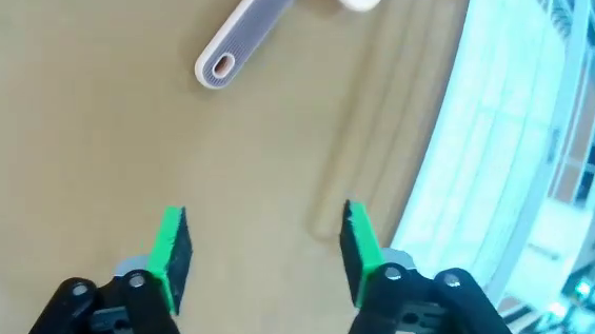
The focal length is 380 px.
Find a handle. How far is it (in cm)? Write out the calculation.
Location: (255, 18)
Endpoints: (239, 3), (270, 27)
Apparent span = sqrt((270 - 239)**2 + (27 - 3)**2) = 39 px
True span ~ 2.7 cm
Distance = focal length * true span / apparent span = 380 * 2.7 / 39 = 26.3 cm
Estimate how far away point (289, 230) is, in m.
0.316
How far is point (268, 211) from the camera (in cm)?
30.1
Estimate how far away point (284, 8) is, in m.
0.257
